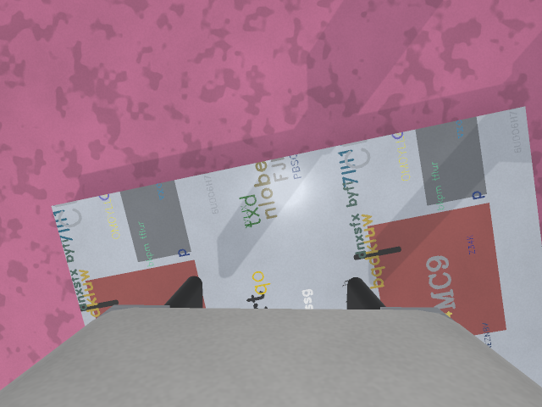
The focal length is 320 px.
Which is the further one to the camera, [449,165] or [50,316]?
[50,316]

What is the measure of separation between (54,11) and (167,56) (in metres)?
0.057

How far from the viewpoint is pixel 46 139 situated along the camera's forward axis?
155mm

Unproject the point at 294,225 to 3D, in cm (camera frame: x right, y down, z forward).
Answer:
(1.1, 1.0, 14.5)

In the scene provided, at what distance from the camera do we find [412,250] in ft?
0.472

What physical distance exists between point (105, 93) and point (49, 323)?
0.400 feet

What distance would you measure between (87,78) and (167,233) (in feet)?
0.274

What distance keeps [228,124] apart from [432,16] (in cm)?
10.4

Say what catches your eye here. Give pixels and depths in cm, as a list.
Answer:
- book [334, 228]: 14.4 cm

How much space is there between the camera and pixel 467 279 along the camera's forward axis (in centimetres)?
14.5

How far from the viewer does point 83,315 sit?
154 millimetres

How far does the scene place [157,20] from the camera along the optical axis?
0.482ft

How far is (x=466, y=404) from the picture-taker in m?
0.033

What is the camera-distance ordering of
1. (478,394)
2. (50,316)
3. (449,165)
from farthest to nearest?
(50,316)
(449,165)
(478,394)

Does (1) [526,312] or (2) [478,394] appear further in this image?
(1) [526,312]

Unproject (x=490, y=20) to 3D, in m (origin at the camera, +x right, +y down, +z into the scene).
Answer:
(0.098, -0.081, 0.141)

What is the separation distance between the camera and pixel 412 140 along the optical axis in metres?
0.139

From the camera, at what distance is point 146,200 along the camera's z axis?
0.146 m
